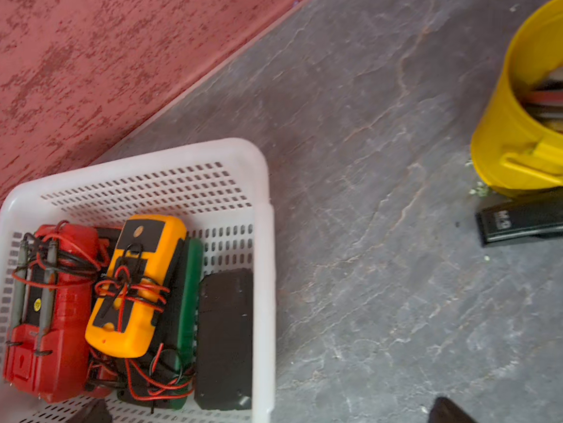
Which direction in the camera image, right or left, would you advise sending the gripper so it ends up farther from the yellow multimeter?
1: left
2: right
2
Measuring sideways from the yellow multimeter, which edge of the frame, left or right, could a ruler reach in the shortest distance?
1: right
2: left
2
